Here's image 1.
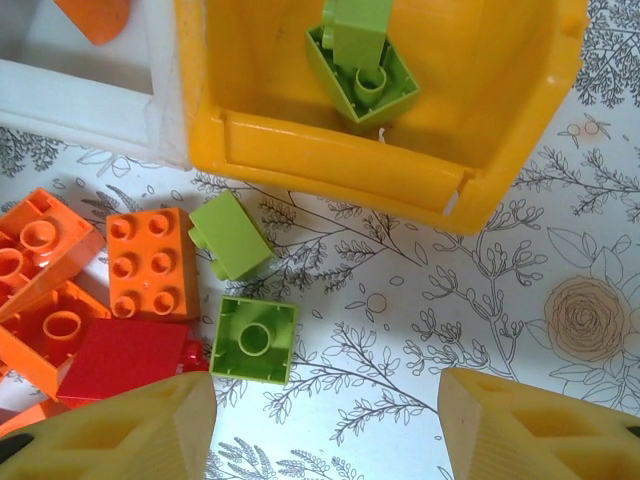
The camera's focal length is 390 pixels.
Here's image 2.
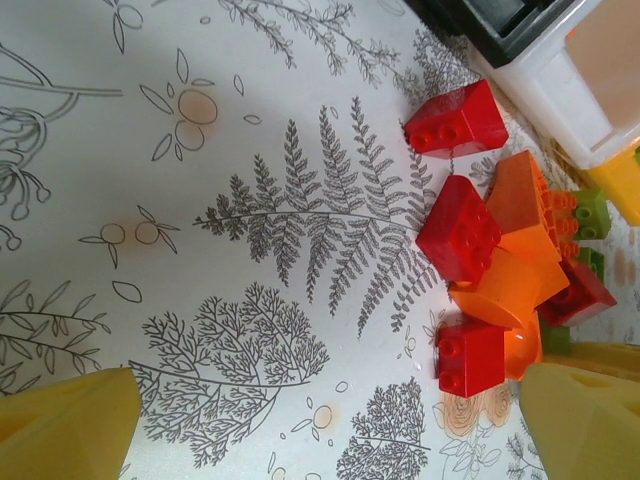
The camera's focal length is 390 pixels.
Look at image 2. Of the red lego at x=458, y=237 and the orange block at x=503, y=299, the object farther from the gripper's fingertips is the orange block.
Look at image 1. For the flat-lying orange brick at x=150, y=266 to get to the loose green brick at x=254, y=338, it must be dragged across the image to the right.
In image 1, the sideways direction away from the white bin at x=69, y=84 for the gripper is right.
